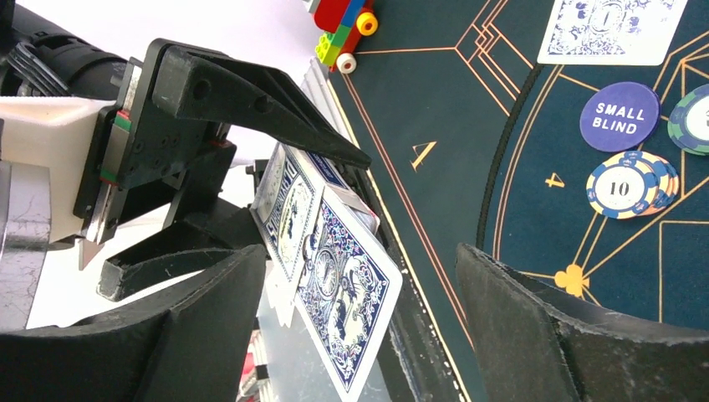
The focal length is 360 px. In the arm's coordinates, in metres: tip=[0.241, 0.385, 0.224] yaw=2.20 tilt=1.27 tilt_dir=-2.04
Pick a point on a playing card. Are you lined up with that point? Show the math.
Playing card: at (611, 33)
Spot straight below the gripper: (356, 270)
Gap right in the image ≈ 0.040 m
Gap up in the image ≈ 0.166 m
Image right, in the arm's axes = (cos(yaw), sin(yaw)) = (cos(2.20), sin(2.20)) = (-0.589, 0.808)
Image up, in the arm's axes = (-sin(yaw), cos(yaw)) = (-0.808, -0.589)
Move = gap right × image right + gap up × image up = 0.040 × (-0.589, 0.808) + 0.166 × (-0.808, -0.589) = (-0.158, -0.065) m
Target = tip + move = (0.241, 0.385) + (-0.158, -0.065) = (0.083, 0.320) m
Length of the move = √((-0.158)² + (-0.065)²) = 0.171 m
Lined up (within 0.02 m)? 0.171 ≥ 0.02, so no
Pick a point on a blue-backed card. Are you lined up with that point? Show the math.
Blue-backed card: at (287, 200)
Spot straight below the gripper: (356, 270)
Gap right in the image ≈ -0.048 m
Gap up in the image ≈ 0.036 m
Image right, in the arm's axes = (cos(yaw), sin(yaw)) = (cos(2.20), sin(2.20)) = (-0.589, 0.808)
Image up, in the arm's axes = (-sin(yaw), cos(yaw)) = (-0.808, -0.589)
Move = gap right × image right + gap up × image up = -0.048 × (-0.589, 0.808) + 0.036 × (-0.808, -0.589) = (-0.001, -0.060) m
Target = tip + move = (0.241, 0.385) + (-0.001, -0.060) = (0.240, 0.325) m
Length of the move = √((-0.001)² + (-0.060)²) = 0.060 m
Lined up (within 0.02 m)? 0.060 ≥ 0.02, so no
